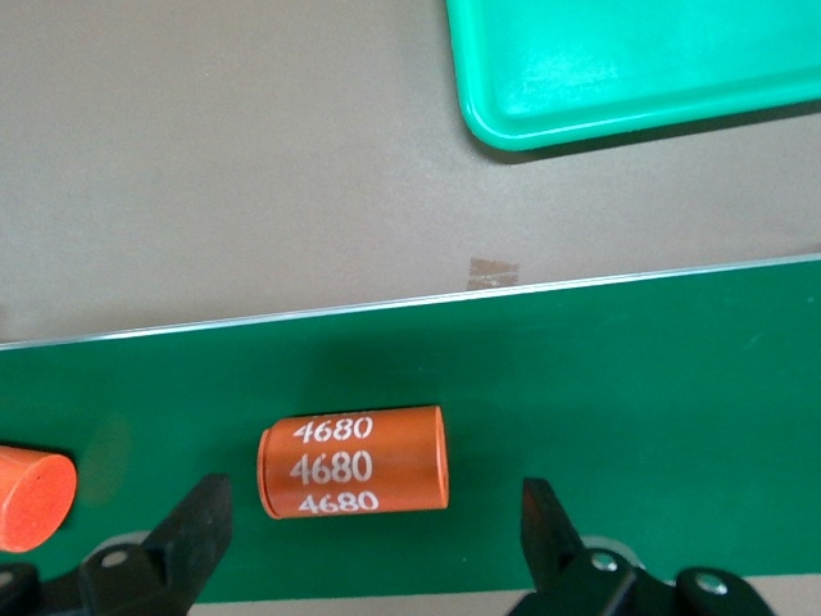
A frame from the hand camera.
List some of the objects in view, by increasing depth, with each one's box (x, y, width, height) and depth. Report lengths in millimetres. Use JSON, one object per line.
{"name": "orange cylindrical battery", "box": [258, 406, 191, 112], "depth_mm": 211}
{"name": "green plastic tray", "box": [0, 261, 821, 340], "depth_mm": 230}
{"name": "orange cylindrical battery", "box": [0, 447, 77, 105], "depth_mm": 245}
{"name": "green plastic tray", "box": [448, 0, 373, 150], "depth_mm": 283}

